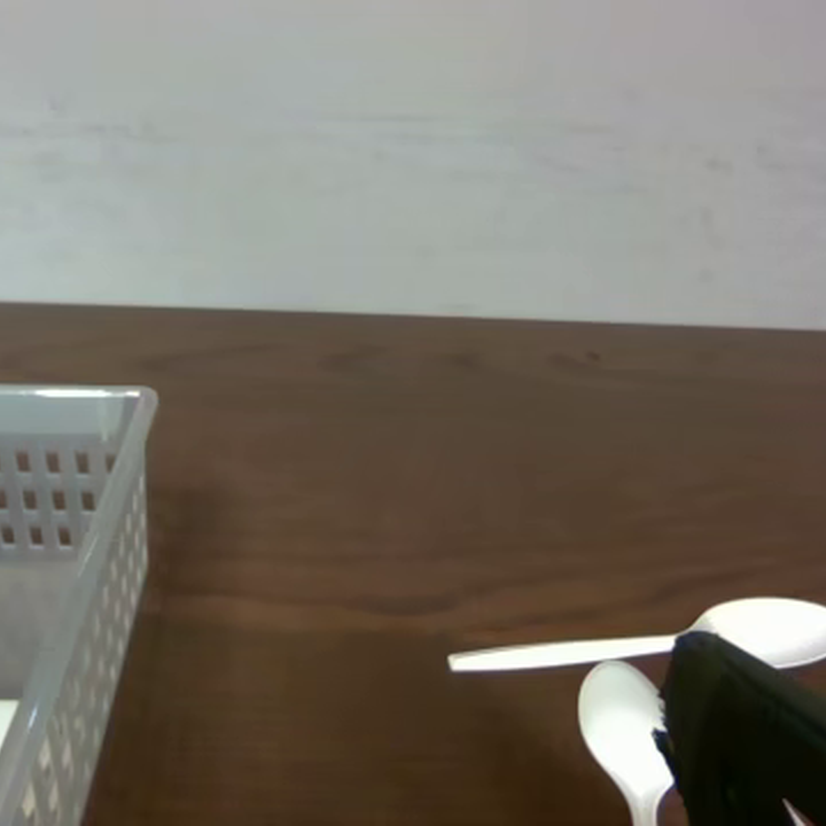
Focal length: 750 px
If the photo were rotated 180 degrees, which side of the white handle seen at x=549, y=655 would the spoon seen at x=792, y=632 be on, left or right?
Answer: Left
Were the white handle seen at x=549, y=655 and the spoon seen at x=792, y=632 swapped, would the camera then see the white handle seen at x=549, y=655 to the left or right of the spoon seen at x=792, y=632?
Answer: Right
